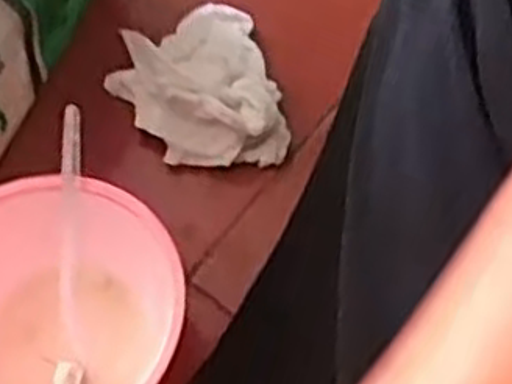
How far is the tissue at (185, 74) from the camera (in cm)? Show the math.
Edge pixels: (103, 86), (278, 86)
Real size ≈ 10.5 cm
Size in pixels = 278 - 103 = 175 px
Focal length ≈ 1020 px
Depth = focal length · real size / size in pixels = 1020 · 10.5 / 175 = 61.2 cm
